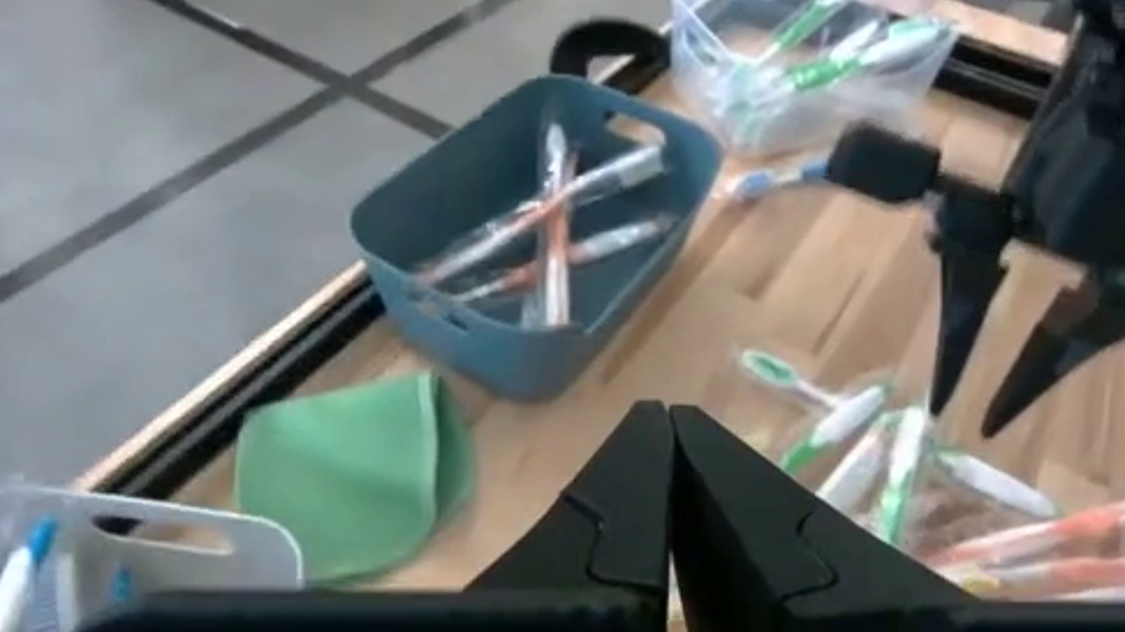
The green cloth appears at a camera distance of 14.4 in.
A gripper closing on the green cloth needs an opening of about 4.4 in.
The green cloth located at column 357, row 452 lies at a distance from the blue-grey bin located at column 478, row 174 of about 7.6 in.
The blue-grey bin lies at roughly 18.6 in from the camera.
